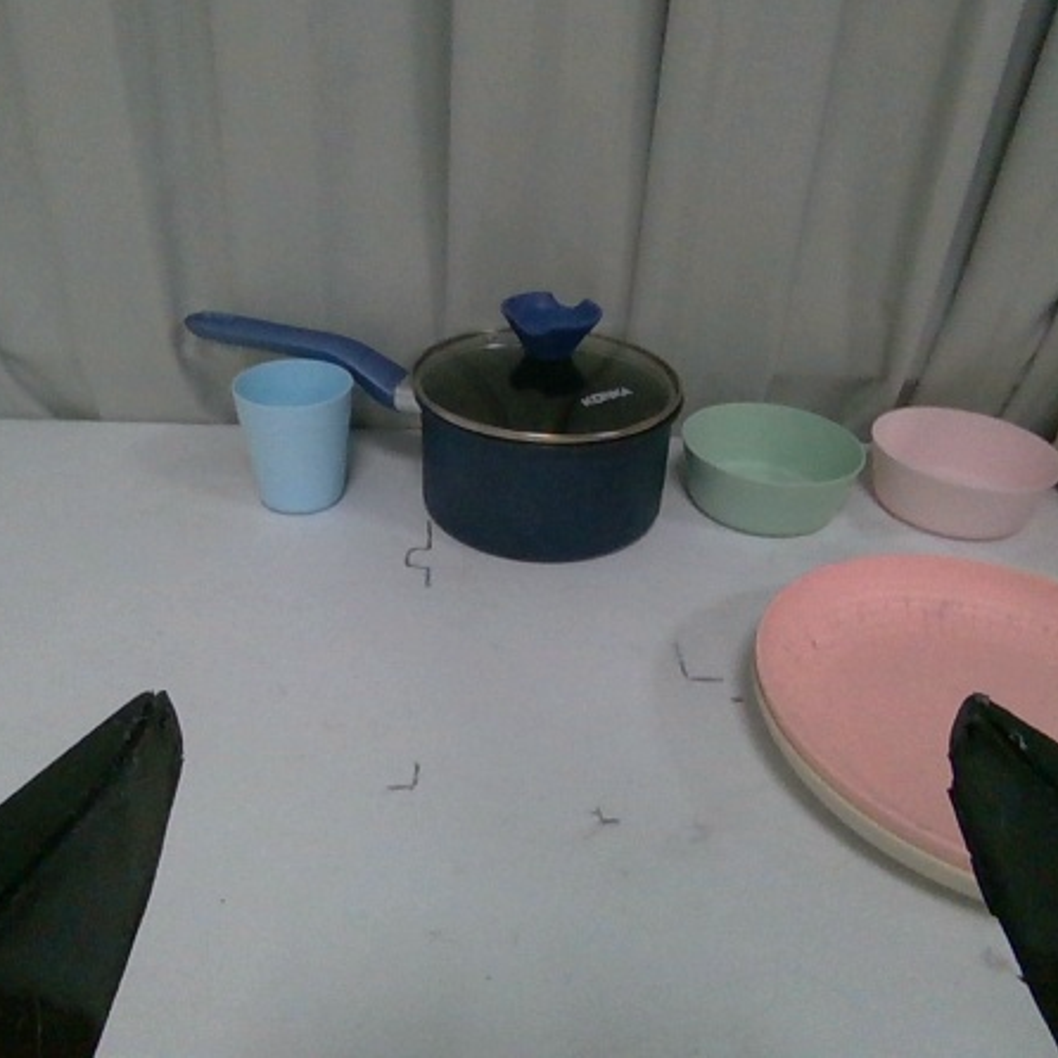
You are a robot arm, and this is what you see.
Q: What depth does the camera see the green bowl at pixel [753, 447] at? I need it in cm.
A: ~68.1 cm
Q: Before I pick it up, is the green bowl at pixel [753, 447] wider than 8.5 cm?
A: yes
